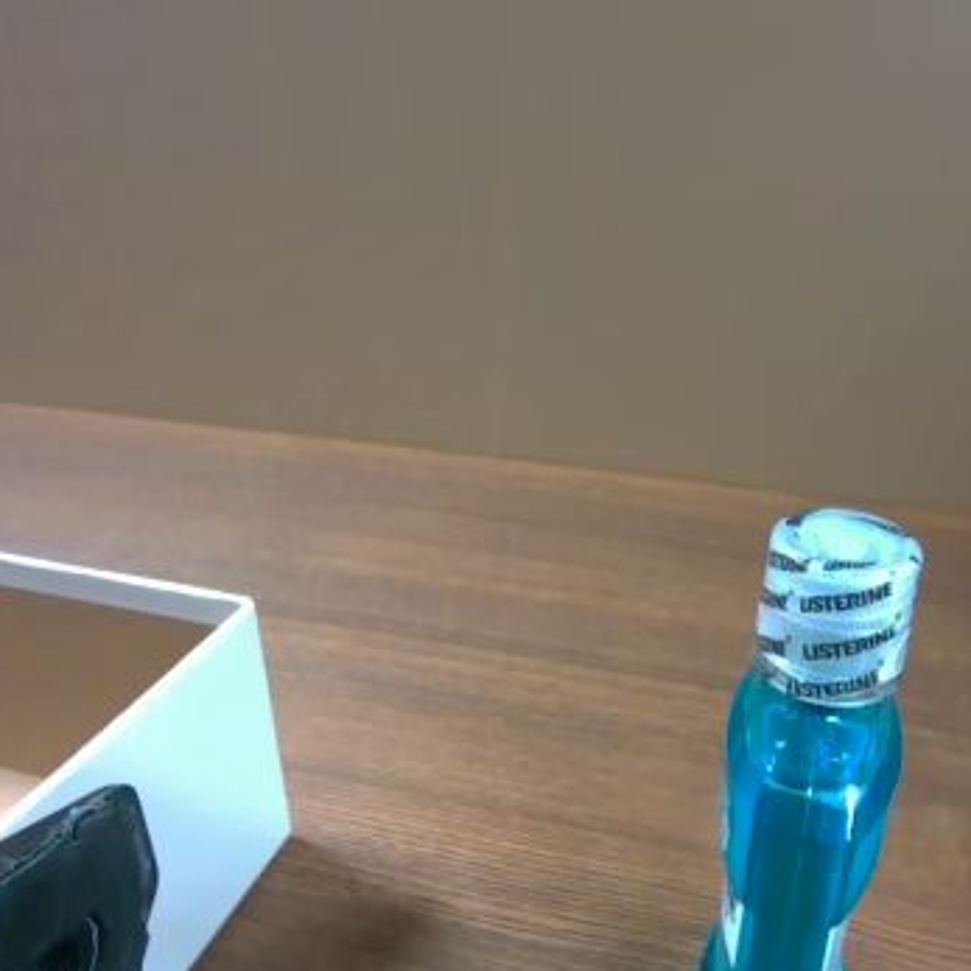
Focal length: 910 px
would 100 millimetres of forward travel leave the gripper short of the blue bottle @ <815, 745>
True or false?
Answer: False
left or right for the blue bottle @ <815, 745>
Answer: I'd say right.
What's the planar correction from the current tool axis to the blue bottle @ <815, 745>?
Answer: It's 40 millimetres right and 48 millimetres down.
